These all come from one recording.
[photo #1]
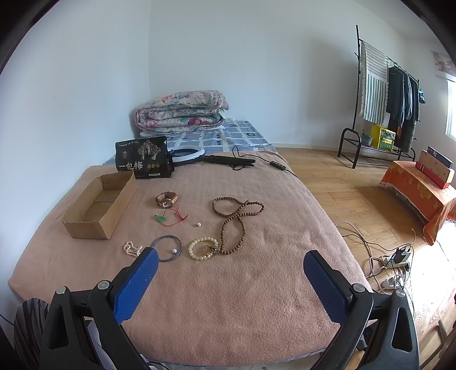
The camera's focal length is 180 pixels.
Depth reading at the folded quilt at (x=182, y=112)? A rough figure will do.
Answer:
Somewhere near 1215 mm.
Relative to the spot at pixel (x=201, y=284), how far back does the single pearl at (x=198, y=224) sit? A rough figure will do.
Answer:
My estimate is 125 mm.
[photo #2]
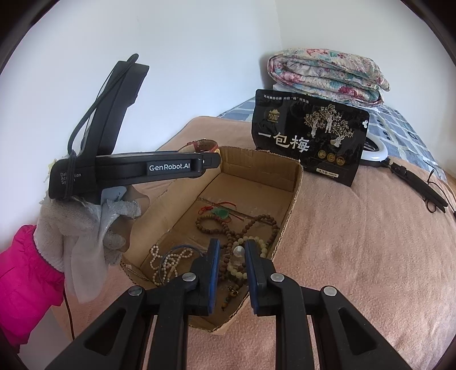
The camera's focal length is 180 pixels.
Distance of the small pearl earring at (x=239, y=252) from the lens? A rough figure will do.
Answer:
125 mm, roughly.
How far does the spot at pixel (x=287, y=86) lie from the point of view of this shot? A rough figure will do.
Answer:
Maybe 861 mm.
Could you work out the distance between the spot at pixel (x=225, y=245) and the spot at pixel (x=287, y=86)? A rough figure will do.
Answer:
Roughly 1030 mm in a straight line.
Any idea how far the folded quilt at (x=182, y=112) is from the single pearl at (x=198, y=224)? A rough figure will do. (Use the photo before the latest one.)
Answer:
It's about 1122 mm.
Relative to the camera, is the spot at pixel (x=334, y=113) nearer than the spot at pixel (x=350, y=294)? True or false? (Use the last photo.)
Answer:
false
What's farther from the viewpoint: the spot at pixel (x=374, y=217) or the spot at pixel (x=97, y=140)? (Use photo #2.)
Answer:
It's the spot at pixel (x=374, y=217).
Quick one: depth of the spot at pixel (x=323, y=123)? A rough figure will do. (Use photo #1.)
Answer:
About 1750 mm.
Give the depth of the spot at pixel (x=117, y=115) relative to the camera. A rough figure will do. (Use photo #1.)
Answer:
Somewhere near 951 mm.
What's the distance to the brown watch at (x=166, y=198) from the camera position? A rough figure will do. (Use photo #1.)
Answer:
Close to 458 mm.
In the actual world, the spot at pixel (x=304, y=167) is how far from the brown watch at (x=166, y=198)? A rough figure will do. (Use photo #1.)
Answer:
I'd say 1350 mm.
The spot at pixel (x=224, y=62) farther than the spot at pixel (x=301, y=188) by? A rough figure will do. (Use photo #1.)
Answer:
That's about 806 mm.
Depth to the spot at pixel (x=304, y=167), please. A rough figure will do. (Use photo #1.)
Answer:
The depth is 1468 mm.
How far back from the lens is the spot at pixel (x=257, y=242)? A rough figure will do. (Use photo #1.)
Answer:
About 361 mm from the camera.
